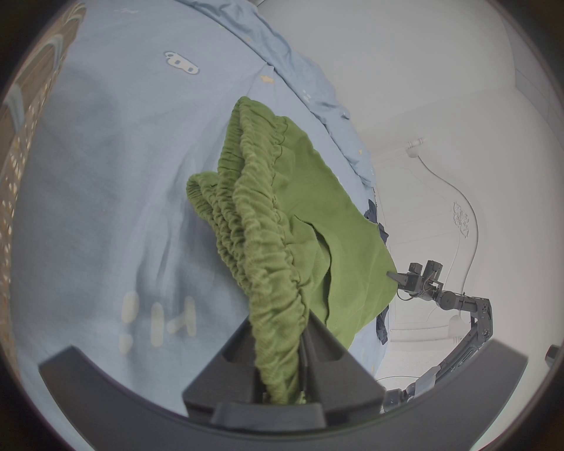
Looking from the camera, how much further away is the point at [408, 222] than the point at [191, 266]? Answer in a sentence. Measured from the camera, the point at [408, 222] sits behind the point at [191, 266] by 28.9 inches.
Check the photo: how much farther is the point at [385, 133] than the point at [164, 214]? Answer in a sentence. The depth of the point at [385, 133] exceeds that of the point at [164, 214] by 43.3 inches.
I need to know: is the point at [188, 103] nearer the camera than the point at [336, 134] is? yes
